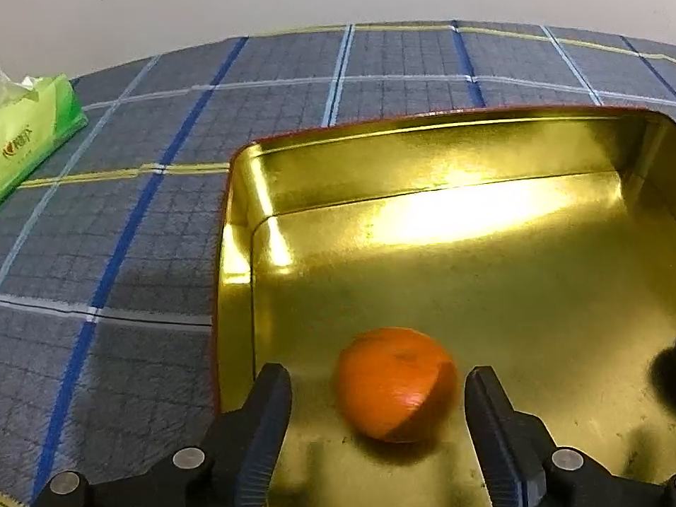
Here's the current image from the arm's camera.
How far should the jaws open to grab the orange at (394, 377)? Answer in centimeters.
=> 3.9
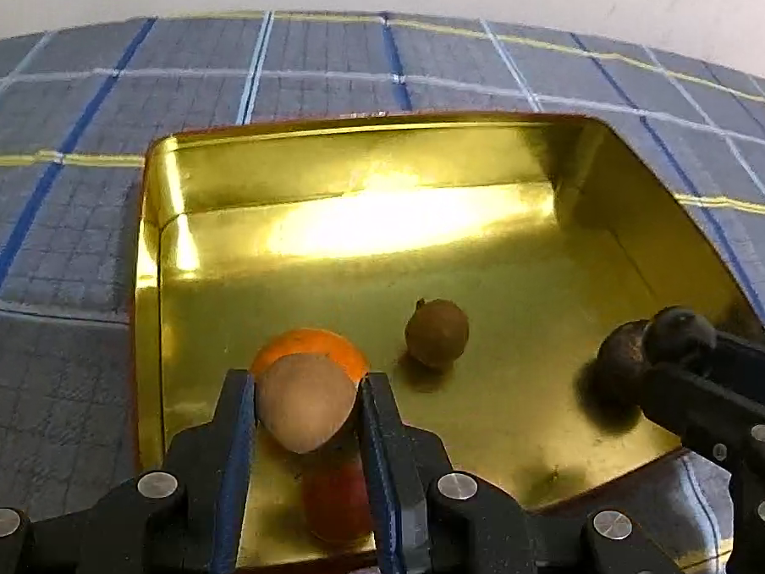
How far should the jaws open to grab the tan egg-shaped fruit at (303, 394)? Answer in centimeters.
=> 2.1
